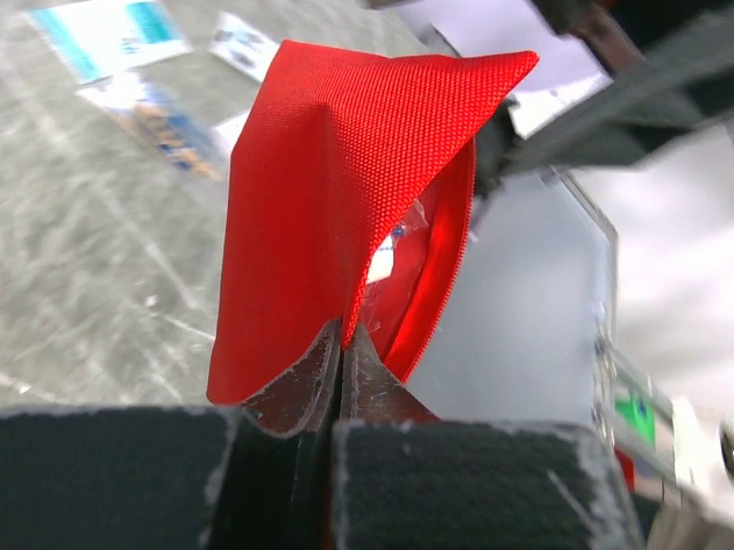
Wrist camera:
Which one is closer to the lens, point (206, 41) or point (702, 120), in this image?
point (702, 120)
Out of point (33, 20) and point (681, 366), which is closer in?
point (33, 20)
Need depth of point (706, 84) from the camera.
5.8 inches
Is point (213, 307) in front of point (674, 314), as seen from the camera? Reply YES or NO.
YES
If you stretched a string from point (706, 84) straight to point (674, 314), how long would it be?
42.8 inches
